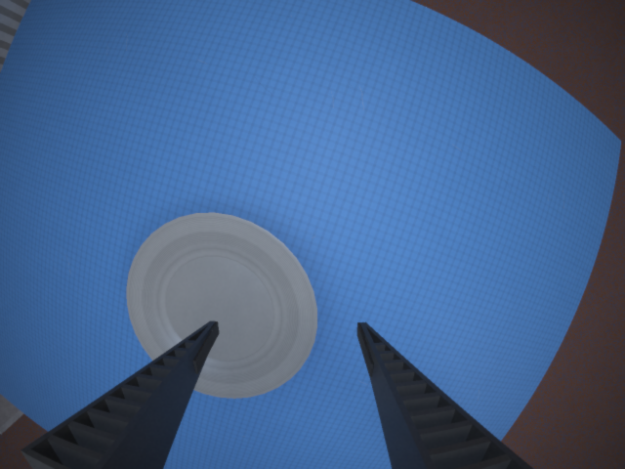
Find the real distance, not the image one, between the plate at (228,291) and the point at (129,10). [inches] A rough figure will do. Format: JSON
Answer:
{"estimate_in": 14}
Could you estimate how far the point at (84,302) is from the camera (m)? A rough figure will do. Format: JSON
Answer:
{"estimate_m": 0.31}
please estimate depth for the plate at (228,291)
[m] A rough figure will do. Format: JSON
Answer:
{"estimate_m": 0.30}
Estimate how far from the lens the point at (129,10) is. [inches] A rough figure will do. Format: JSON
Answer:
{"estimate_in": 10}
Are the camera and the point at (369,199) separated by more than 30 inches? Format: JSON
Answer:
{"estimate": false}
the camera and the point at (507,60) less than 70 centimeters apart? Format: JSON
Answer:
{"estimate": true}
